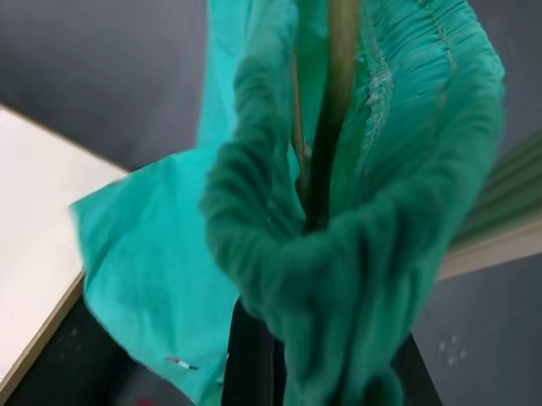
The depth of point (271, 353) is 6 centimetres.
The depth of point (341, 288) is 6 centimetres.
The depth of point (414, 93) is 9 centimetres.
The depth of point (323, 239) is 7 centimetres.
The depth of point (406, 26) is 9 centimetres.
